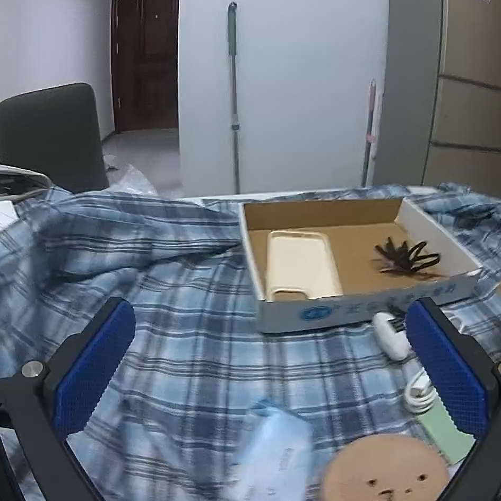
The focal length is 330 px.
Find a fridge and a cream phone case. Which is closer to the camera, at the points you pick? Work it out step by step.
Fridge: pixel (468, 59), depth ≈ 92.7 cm
Cream phone case: pixel (301, 264), depth ≈ 36.1 cm
Compare the depths: 36.1 < 92.7
Closer to the camera: cream phone case
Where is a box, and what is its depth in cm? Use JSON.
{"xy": [325, 311], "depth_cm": 26.4}
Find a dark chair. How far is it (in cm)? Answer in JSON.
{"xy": [51, 139], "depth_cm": 82.7}
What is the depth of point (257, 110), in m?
1.417
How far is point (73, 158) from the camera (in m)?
0.914
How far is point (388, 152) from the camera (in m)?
1.437
